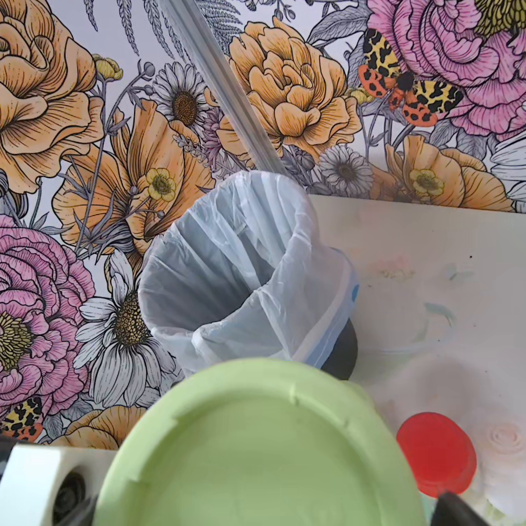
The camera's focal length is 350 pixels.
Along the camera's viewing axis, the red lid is 32.9 centimeters out.
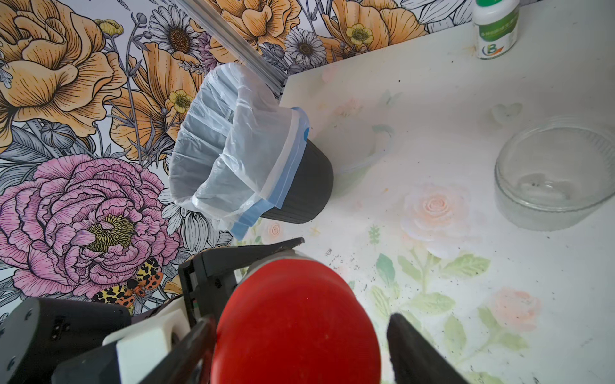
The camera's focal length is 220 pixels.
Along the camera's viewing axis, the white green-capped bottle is 29.0 centimeters out.
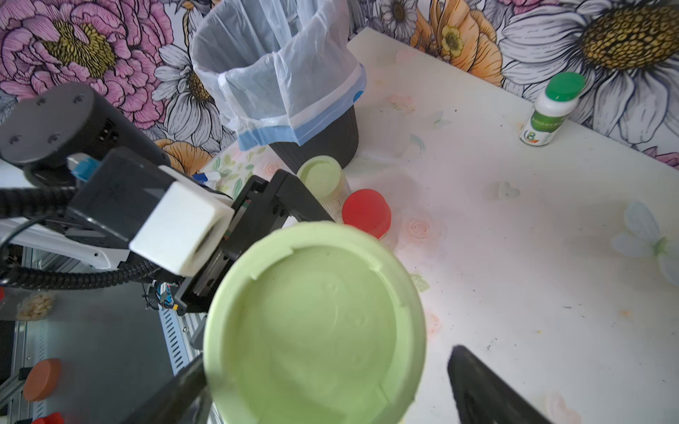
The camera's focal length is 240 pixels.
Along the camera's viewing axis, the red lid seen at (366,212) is 33.6 centimeters out.
